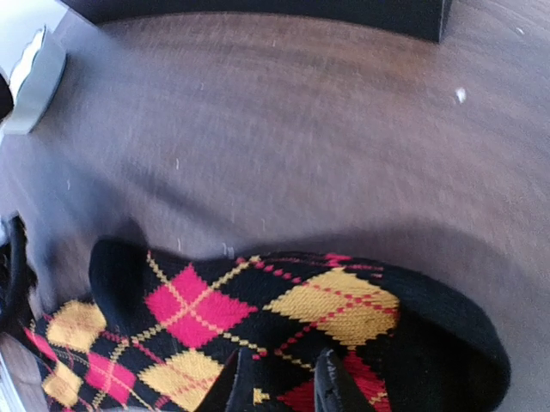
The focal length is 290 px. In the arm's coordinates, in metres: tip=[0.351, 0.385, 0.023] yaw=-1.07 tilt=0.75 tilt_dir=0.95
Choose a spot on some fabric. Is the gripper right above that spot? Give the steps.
Fabric: at (149, 342)
Where the gripper would land: (284, 359)
Error right in the picture ~ -0.067 m
Error up in the picture ~ -0.003 m
Picture right, in the arm's axes = (cos(yaw), sin(yaw)) = (cos(-1.07), sin(-1.07)) = (0.480, -0.877)
Picture up, in the arm's axes = (-sin(yaw), cos(yaw)) = (0.877, 0.480)
Move = error right * picture right + error up * picture up = -0.067 * (0.480, -0.877) + (-0.003) * (0.877, 0.480) = (-0.035, 0.057) m
New position = tip + move = (0.351, 0.385) + (-0.035, 0.057) = (0.316, 0.442) m
Distance to move = sqrt((-0.035)**2 + 0.057**2) = 0.067 m
Lined up (within 0.02 m)? 0.067 >= 0.02, so no
